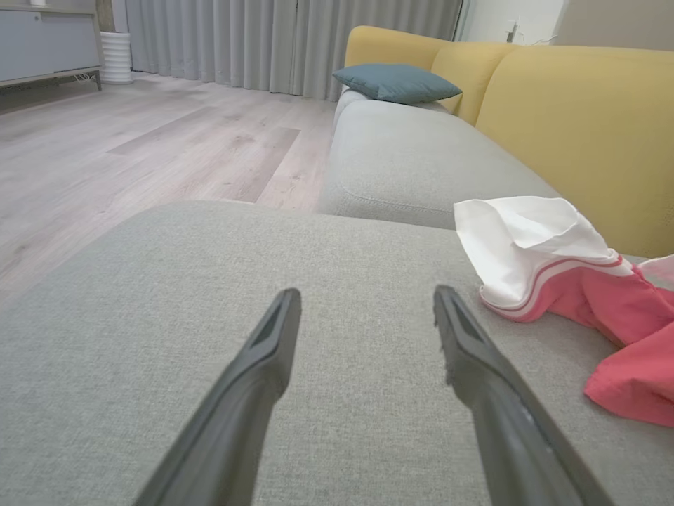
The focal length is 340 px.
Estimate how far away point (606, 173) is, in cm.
73.2
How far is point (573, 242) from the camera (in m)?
0.258
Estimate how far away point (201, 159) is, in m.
1.556
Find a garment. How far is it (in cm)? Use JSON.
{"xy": [618, 310], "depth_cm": 25.8}
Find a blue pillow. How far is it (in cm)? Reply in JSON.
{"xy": [396, 80], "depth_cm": 156.7}
